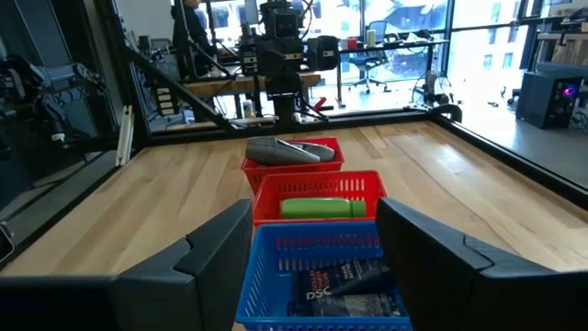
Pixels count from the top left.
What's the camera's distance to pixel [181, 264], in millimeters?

From the lens, pixel [181, 264] is about 61 mm away.

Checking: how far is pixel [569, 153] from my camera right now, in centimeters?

The distance from the camera to pixel [569, 153] is 242.2 cm.

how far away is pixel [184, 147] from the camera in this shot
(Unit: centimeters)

Pixel [184, 147] sits 72.1 cm from the camera.

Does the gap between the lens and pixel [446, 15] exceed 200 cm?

yes

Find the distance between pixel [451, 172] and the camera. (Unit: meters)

The range from the camera to pixel [451, 172] is 0.492 m.

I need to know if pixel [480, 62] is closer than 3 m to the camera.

no

